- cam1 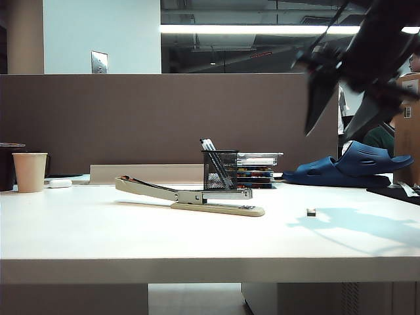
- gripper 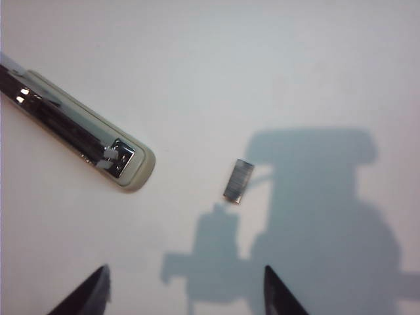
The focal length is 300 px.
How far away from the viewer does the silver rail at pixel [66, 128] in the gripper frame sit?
228 mm
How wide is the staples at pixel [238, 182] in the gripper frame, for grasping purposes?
14 mm
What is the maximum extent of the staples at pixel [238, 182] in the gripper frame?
32 mm
